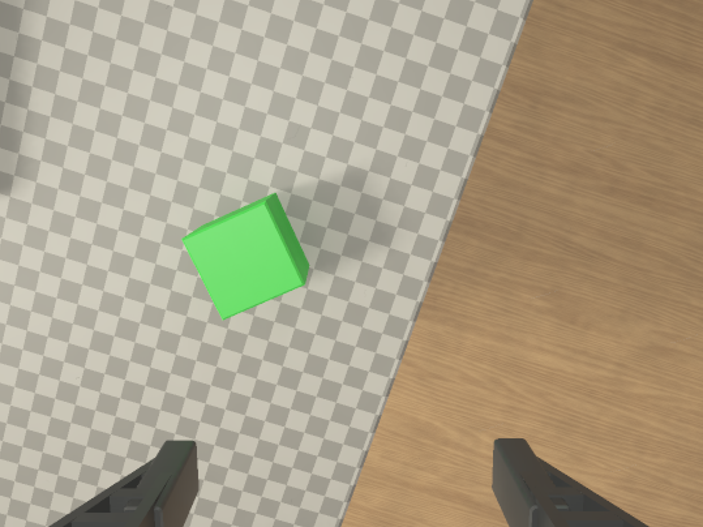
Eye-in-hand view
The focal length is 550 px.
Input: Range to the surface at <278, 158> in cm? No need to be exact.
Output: 26 cm.
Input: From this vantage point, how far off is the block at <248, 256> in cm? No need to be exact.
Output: 23 cm.
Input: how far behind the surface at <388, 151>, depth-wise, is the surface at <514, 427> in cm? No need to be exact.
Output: 87 cm.
